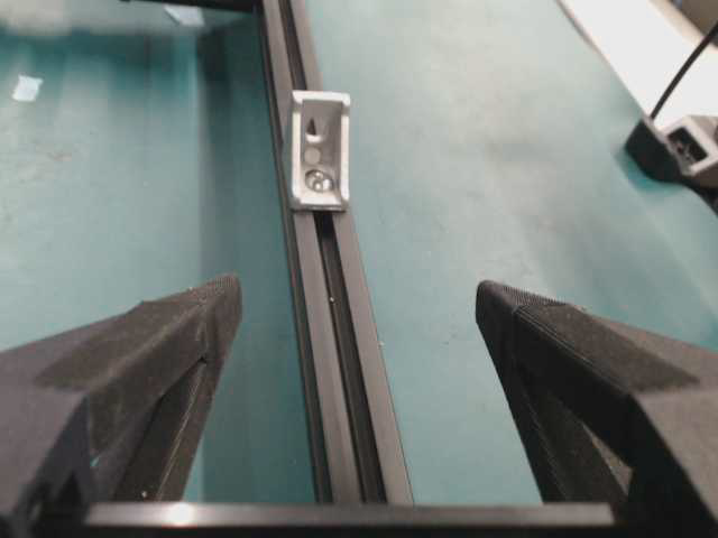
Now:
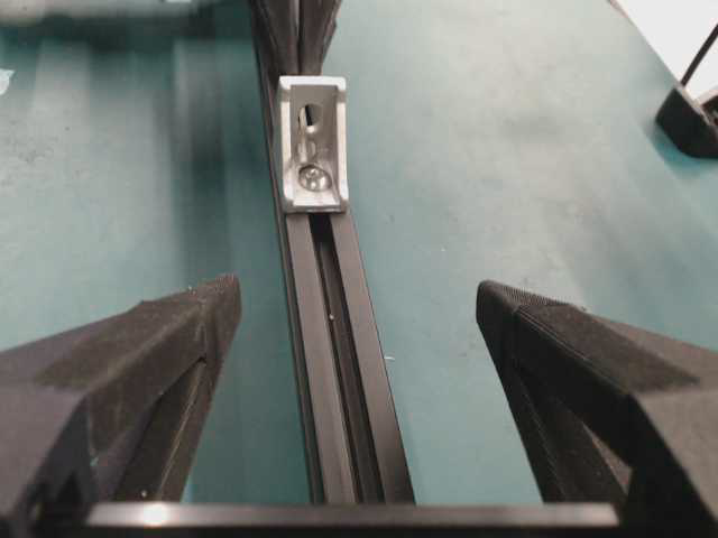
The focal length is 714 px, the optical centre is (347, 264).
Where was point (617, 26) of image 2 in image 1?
[592, 62]
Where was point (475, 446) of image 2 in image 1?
[454, 421]
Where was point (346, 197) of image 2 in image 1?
[346, 198]
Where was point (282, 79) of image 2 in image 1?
[294, 93]
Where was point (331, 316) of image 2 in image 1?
[332, 299]
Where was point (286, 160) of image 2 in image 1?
[295, 164]
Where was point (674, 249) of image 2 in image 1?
[637, 261]
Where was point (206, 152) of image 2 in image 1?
[218, 159]
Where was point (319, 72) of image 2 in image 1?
[323, 90]
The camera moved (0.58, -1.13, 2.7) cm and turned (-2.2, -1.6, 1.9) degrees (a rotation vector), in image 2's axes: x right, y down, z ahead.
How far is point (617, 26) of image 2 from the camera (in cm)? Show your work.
Same point in image 1: (592, 62)
Lens distortion: small
With the camera's turn undone = (592, 62) rotated by (2.2, 1.6, -1.9) degrees = (610, 21)
Disparity in x = 610 − 617 = -7 px, too small to triangulate
Estimated depth ≈ 39.0 cm
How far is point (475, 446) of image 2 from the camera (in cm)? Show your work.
Same point in image 1: (454, 421)
Lens distortion: small
With the camera's turn undone = (454, 421) rotated by (2.2, 1.6, -1.9) degrees = (478, 389)
Disparity in y = 389 − 446 = -57 px
Pixels from centre = 389 − 264 = 125 px
Depth = (focal length × move down − pixels from centre × move ahead) / disparity = (714 × (-1.13) − 125 × 2.7) / (-57) = (-806.82 − 337.5) / (-57) = -1144.32 / (-57) = 20.1 cm
